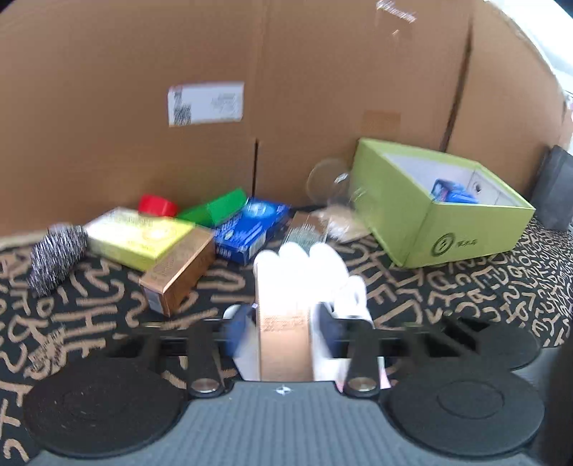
To make the blue packet at <251, 224> bump the steel scrubber by a sideways shove, should the shove go leftward or rightward, as the camera sees it?
A. leftward
B. rightward
A
From which side of the photo should a sideways-moving cover start so that the steel scrubber stays visible longer than the blue packet at <251, 224>, right or left?
A. right
B. left
A
If the yellow box at <140, 233> were pushed directly away from the centre of the photo, which way would it move in the image, left or right?
A. right
B. left
B
A laser rangefinder at the camera fires one pulse that strikes both the blue packet at <251, 224> and the steel scrubber. Does the reflection off the blue packet at <251, 224> come back later?
A. yes
B. no
A
